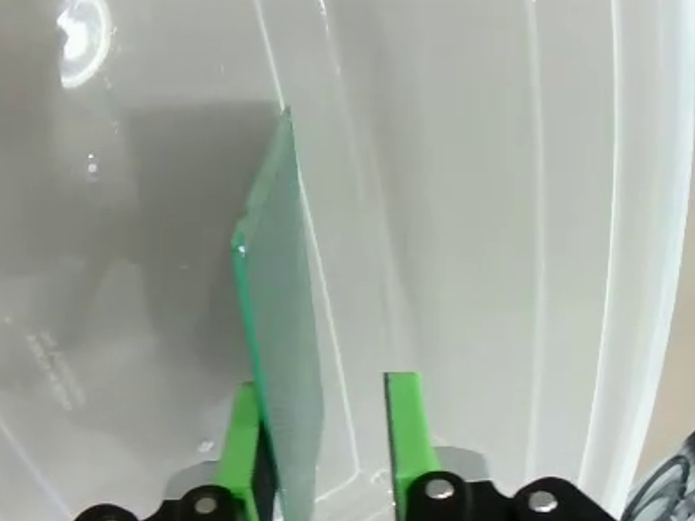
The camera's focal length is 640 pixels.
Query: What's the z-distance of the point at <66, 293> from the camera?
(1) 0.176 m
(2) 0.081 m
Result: 1
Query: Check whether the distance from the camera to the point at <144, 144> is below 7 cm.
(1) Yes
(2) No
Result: 2
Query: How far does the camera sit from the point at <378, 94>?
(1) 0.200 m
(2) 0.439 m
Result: 1
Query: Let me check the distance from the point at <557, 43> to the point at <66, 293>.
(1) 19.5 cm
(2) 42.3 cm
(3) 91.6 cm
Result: 1
